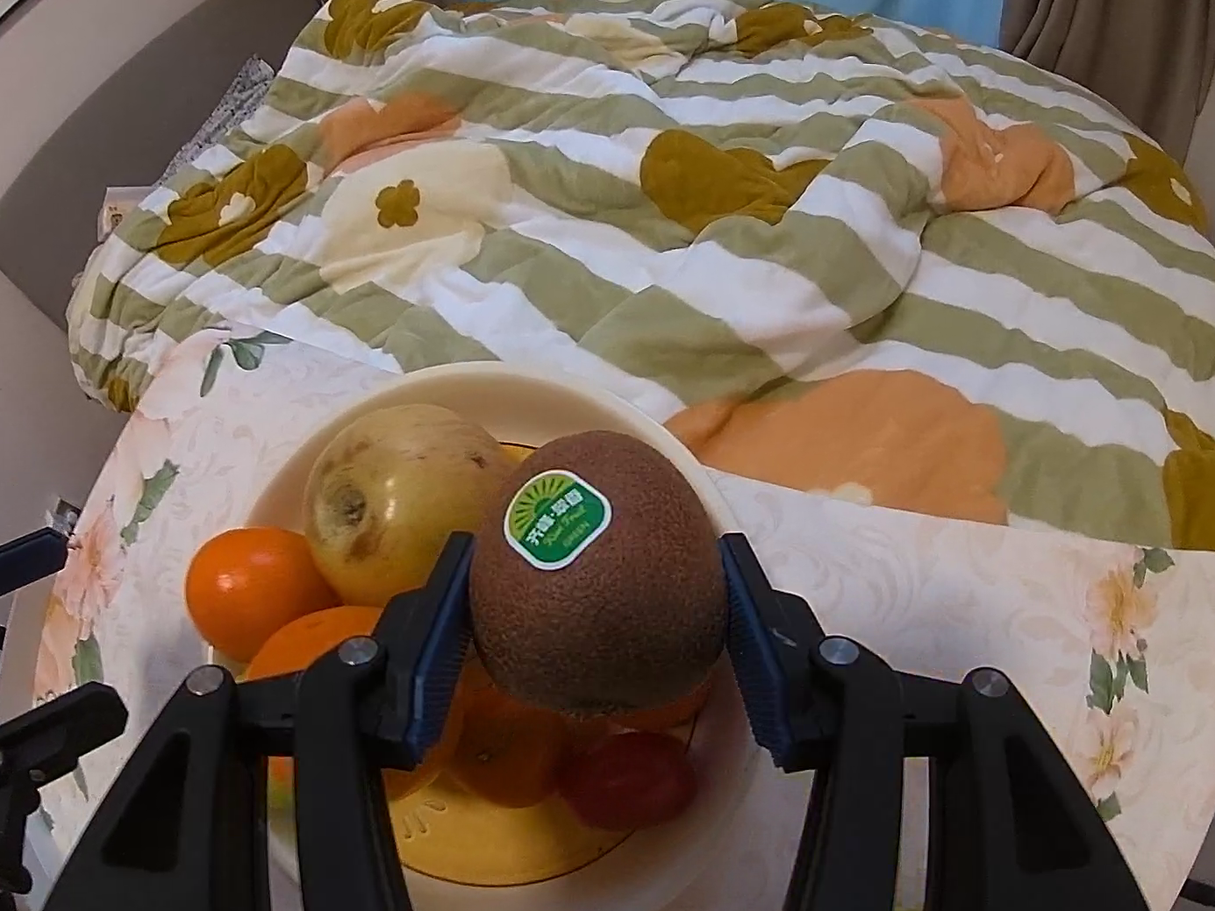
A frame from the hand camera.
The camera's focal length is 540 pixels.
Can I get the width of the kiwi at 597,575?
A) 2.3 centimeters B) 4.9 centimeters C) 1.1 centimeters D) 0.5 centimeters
B) 4.9 centimeters
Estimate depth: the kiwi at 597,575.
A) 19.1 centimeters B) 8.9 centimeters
B) 8.9 centimeters
